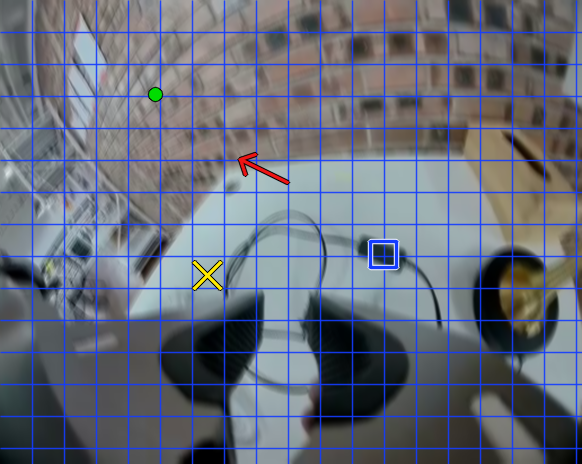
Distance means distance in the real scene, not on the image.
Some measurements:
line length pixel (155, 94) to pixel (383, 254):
72.6 centimetres.
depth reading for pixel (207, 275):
29.8 centimetres.
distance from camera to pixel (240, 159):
49.6 centimetres.
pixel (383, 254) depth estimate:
19.9 centimetres.
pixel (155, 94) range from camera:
34.8 centimetres.
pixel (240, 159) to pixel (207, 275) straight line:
36.8 centimetres.
